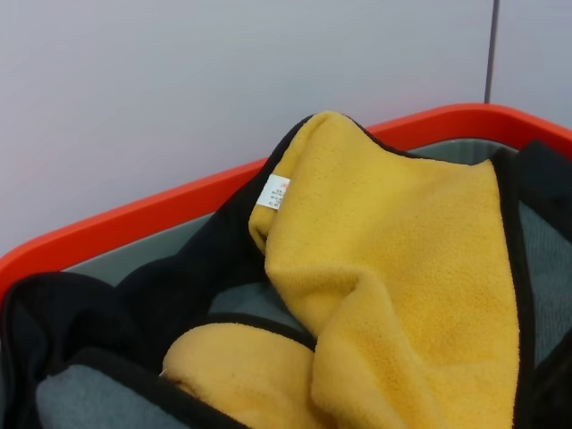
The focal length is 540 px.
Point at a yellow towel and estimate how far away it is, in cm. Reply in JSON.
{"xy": [384, 245], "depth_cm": 29.0}
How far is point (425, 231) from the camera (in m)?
0.283
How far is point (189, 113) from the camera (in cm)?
37.1
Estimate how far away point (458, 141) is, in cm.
40.6
